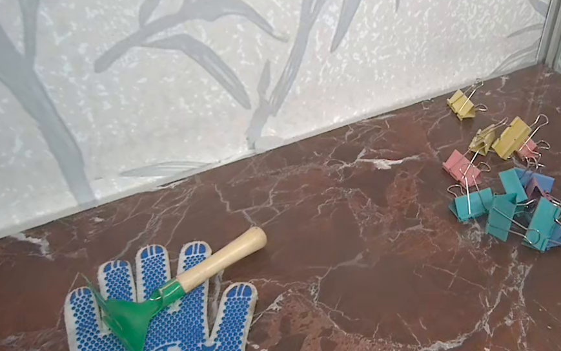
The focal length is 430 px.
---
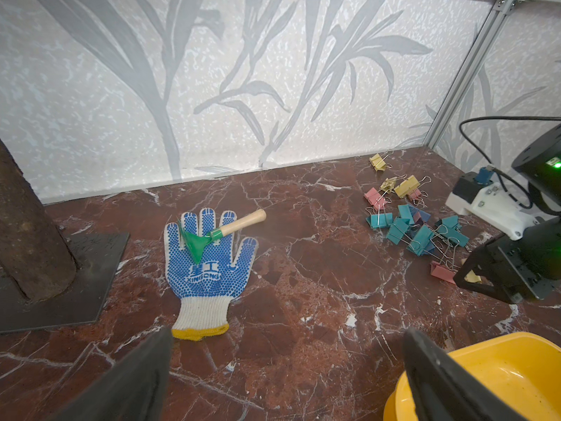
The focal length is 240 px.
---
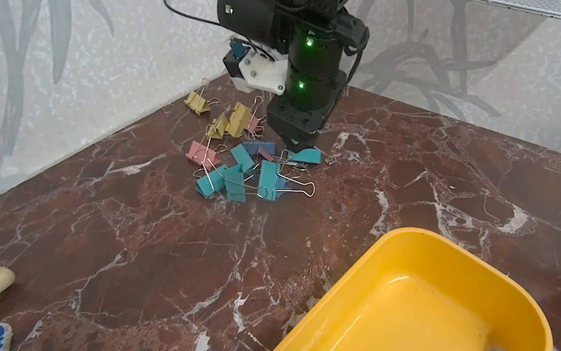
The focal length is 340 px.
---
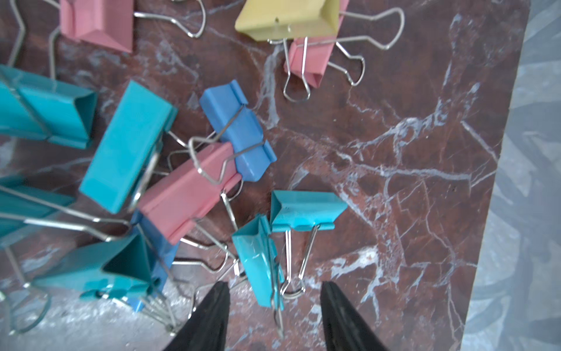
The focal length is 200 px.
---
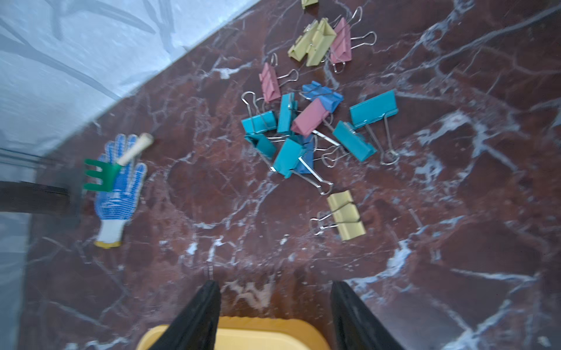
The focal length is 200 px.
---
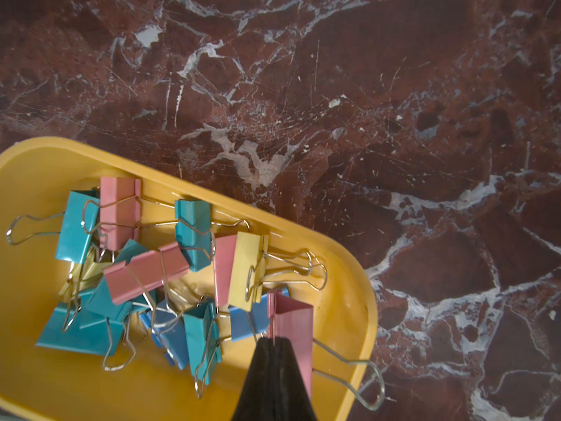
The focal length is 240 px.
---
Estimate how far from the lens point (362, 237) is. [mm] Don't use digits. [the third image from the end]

One hundred seventy-two millimetres.

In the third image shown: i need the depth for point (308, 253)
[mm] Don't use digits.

Four hundred thirteen millimetres.

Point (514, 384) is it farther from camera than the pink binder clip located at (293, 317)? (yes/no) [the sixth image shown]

Yes.

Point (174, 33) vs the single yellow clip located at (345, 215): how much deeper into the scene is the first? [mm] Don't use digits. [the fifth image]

One hundred eighty-three millimetres.

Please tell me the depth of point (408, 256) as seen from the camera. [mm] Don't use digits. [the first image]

Four hundred thirty-five millimetres.

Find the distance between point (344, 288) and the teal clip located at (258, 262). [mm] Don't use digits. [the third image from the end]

One hundred three millimetres.

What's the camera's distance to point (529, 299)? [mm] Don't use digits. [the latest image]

Two hundred three millimetres.

